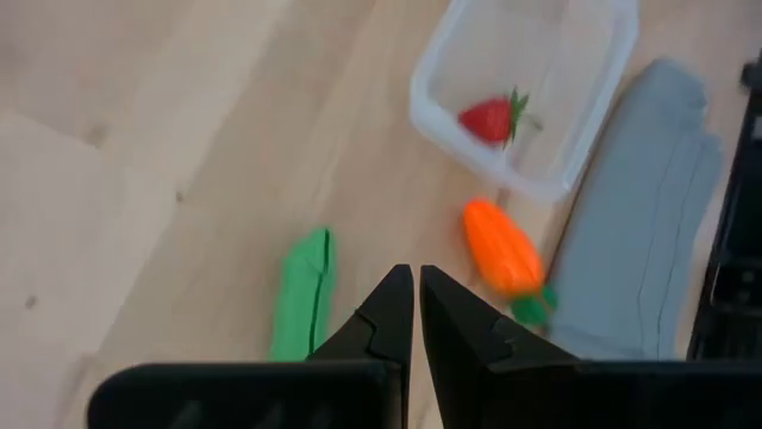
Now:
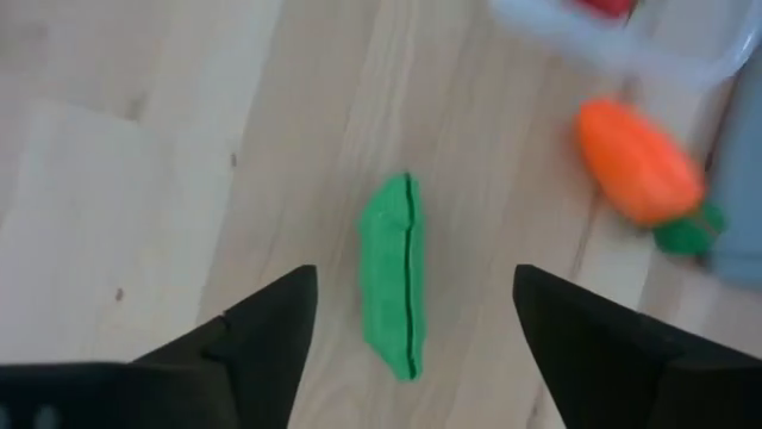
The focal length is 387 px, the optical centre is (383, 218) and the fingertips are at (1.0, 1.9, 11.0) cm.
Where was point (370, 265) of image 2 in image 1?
[284, 300]
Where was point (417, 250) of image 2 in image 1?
[326, 294]
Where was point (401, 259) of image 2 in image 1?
[312, 297]
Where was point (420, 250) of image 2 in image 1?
[329, 295]
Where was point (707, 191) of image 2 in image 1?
[550, 279]
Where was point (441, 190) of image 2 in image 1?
[353, 248]
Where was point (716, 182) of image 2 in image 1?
[557, 274]
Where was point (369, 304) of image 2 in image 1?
[279, 332]
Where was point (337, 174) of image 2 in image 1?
[271, 224]
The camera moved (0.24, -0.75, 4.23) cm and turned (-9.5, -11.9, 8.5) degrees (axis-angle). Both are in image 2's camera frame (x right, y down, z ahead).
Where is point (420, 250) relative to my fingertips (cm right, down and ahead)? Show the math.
Same point in image 1: (329, 295)
Lens distortion: small
With the camera's turn undone = (329, 295) rotated by (9.5, 11.9, -8.5) degrees = (417, 231)
Shift in y = 231 - 250 = -19 px
Pixels from centre = 231 - 218 = 13 px
Depth = (focal length · move down - pixels from centre · move ahead) / shift = (387 · (-0.75) - 13 · 4.23) / (-19) = (-290.25 - 54.99) / (-19) = -345.24 / (-19) = 18.2 cm
Right of the camera = (x - centre x) · depth / focal length = (420 - 383) · 18.2 / 387 = 1.7 cm
Down from the camera = (y - centre y) · depth / focal length = (250 - 218) · 18.2 / 387 = 1.5 cm
From the fingertips = (right, down, depth) - fingertips = (1.7, 1.5, 18.2) - (1.0, 1.9, 11.0) = (0.7, -0.4, 7.2) cm
Between the fingers? no
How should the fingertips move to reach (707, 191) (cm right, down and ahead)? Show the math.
Same point in image 1: (550, 279)
Lens distortion: small
With the camera's turn undone = (550, 279) rotated by (9.5, 11.9, -8.5) degrees = (658, 183)
Shift in x = 658 - 707 = -49 px
Pixels from centre = 658 - 383 = 275 px
Depth = (focal length · move right - pixels from centre · move ahead) / shift = (387 · 0.24 - 275 · 4.23) / (-49) = (92.88 - 1163.25) / (-49) = -1070.37 / (-49) = 21.8 cm
Right of the camera ≈ 18.5 cm
Down from the camera ≈ -1.5 cm
From the fingertips = (right, down, depth) - fingertips = (18.5, -1.5, 21.8) - (1.0, 1.9, 11.0) = (17.5, -3.4, 10.8) cm
Between the fingers? no
